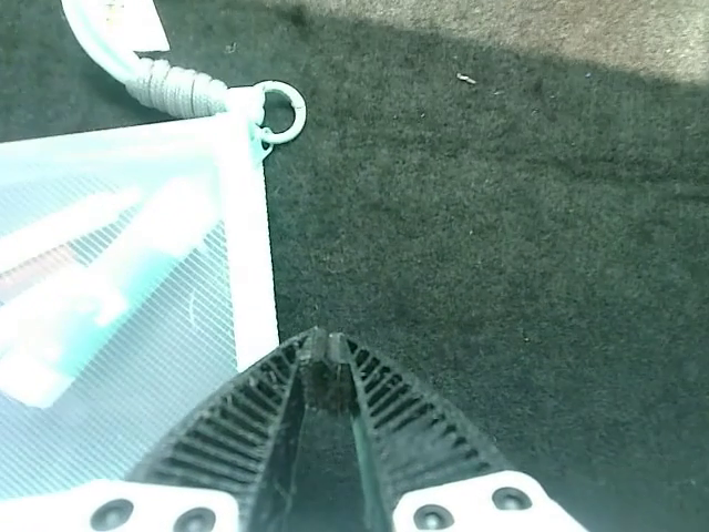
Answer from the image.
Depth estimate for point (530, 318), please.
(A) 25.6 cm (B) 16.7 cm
(B)
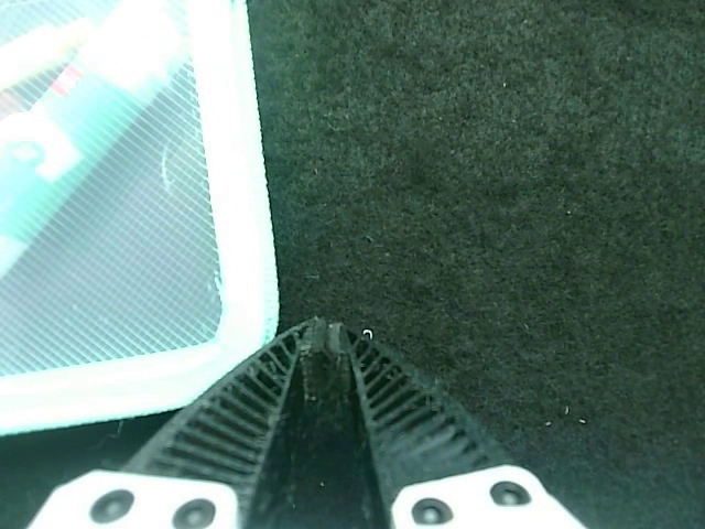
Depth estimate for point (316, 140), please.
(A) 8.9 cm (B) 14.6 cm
(B)
